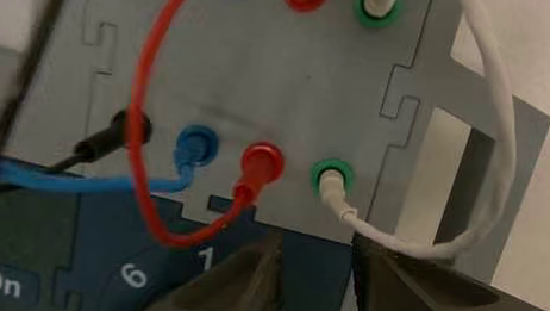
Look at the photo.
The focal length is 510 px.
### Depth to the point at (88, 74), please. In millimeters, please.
Around 168 mm.

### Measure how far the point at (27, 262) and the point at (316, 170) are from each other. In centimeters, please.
Around 11.3 cm.

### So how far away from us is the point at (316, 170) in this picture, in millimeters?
Around 165 mm.

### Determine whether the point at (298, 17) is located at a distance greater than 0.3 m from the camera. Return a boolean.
False

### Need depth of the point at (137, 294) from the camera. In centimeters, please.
Around 18.6 cm.

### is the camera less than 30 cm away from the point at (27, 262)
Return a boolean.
True

